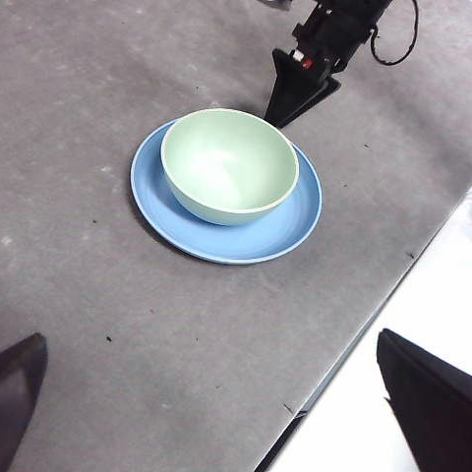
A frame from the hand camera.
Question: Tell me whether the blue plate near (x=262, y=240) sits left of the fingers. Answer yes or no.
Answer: No

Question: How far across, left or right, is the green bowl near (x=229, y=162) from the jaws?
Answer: 0.6 inches right

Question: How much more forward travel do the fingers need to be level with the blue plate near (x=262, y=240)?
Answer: 12.3 inches

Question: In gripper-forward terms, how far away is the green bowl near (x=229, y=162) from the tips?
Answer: 15.1 inches

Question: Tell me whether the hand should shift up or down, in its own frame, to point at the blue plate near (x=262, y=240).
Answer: Down

